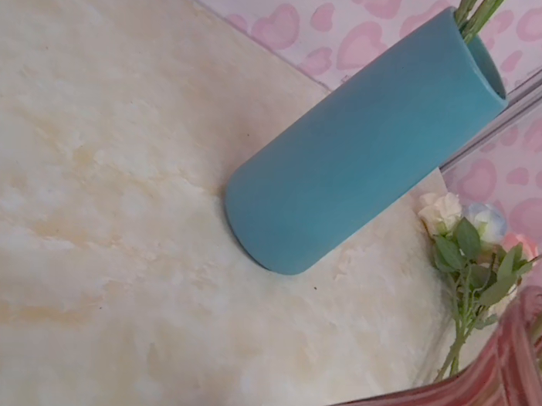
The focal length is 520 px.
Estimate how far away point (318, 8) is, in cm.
62.4
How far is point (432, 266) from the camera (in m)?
0.693
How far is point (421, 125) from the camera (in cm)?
33.5
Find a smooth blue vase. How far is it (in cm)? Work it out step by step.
Pixel: (409, 109)
Edge pixels: (325, 98), (401, 195)
Size in the image = sqrt((401 - 325)**2 + (195 - 98)**2) = 123 px
True size ~ 8.4 cm
Distance from the camera = focal length * true size / size in the image = 520 * 8.4 / 123 = 35.5 cm
